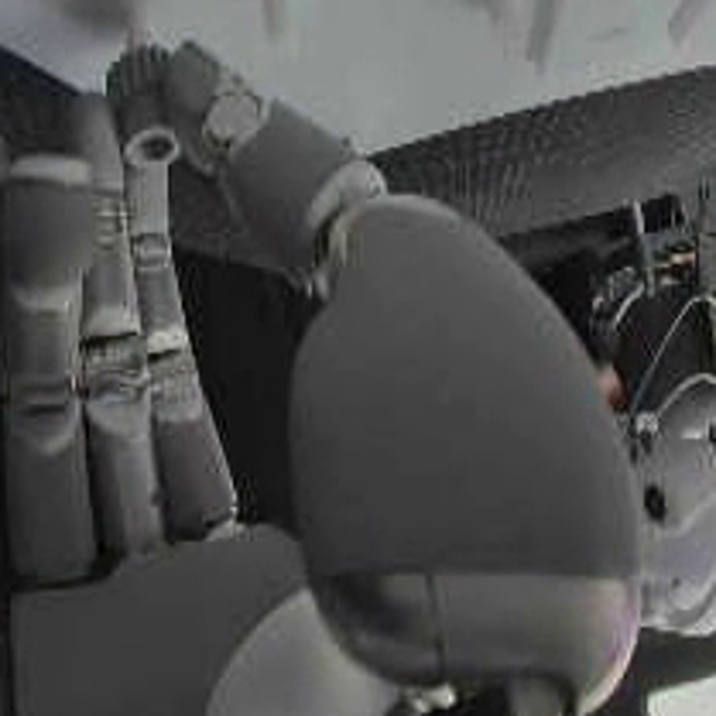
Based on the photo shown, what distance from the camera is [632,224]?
1.17 m

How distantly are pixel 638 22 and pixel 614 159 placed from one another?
24.4 centimetres

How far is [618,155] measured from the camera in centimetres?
35.4

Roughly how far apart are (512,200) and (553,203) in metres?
0.09

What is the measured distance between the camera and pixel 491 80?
190 millimetres

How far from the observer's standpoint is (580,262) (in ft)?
5.11

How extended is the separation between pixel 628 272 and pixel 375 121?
1317 millimetres

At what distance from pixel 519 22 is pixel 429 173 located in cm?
16.9

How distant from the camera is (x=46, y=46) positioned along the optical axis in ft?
0.33

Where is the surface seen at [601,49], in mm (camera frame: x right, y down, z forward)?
(108, -96, 166)

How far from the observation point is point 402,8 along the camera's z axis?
129 millimetres

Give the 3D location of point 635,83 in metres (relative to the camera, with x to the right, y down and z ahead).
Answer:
(0.158, -0.110, 0.216)

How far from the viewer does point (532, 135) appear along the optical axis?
0.28 meters

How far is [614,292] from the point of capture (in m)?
1.31

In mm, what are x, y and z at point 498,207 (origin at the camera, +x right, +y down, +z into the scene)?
(149, -120, 467)

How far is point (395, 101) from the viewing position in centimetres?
19.3

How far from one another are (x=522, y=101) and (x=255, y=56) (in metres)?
0.15
